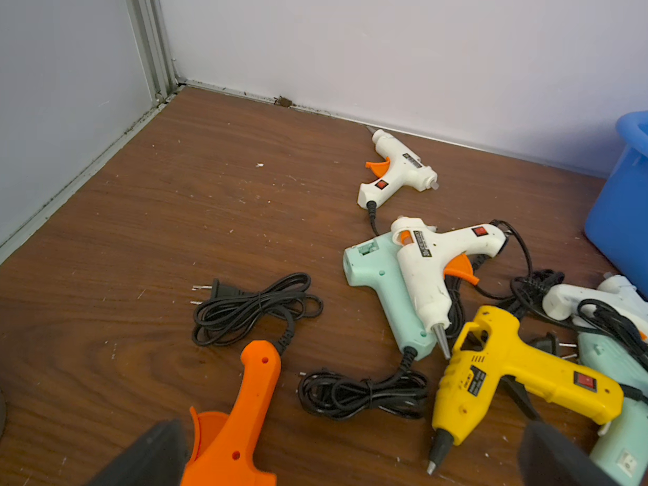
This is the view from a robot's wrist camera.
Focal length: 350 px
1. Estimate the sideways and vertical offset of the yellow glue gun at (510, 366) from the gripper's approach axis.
12.4 cm to the right, 11.7 cm down
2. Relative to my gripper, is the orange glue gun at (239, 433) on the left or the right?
Left
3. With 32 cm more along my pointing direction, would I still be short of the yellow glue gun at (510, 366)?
No
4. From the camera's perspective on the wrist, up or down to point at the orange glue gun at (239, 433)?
Down
